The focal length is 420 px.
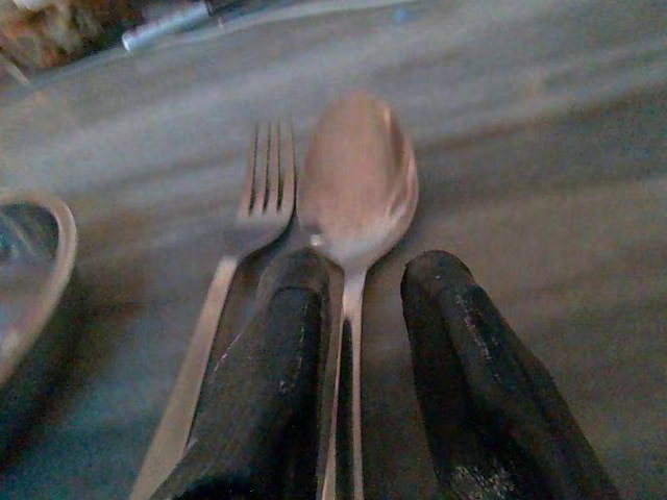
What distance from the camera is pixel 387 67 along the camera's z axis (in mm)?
202

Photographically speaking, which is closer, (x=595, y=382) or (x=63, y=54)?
(x=595, y=382)

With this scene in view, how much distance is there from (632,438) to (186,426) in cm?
8.9

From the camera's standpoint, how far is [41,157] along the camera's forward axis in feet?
0.813

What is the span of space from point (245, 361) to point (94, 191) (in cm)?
16.9

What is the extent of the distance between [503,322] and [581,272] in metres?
0.038

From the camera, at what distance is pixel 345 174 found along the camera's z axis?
131mm

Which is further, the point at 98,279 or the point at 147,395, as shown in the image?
the point at 98,279

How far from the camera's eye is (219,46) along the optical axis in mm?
303

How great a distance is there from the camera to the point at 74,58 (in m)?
0.392

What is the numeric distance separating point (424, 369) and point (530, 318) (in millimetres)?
29

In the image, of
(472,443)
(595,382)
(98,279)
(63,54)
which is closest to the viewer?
(472,443)

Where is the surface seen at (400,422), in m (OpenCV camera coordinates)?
(0.014, 0.037, 0.086)

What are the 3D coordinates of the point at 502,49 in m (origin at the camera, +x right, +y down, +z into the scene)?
(0.074, -0.084, 0.182)

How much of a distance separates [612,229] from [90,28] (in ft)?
1.468

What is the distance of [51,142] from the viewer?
26.2 cm

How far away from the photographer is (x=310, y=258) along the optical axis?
0.104 metres

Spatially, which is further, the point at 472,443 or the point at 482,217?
the point at 482,217

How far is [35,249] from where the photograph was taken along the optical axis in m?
0.150

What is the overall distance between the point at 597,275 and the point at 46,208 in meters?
0.161

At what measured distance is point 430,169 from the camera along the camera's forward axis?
13.7 centimetres

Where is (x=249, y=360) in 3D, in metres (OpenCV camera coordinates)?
(-0.013, 0.018, 0.063)

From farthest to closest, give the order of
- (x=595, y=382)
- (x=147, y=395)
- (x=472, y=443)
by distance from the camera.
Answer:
1. (x=147, y=395)
2. (x=595, y=382)
3. (x=472, y=443)
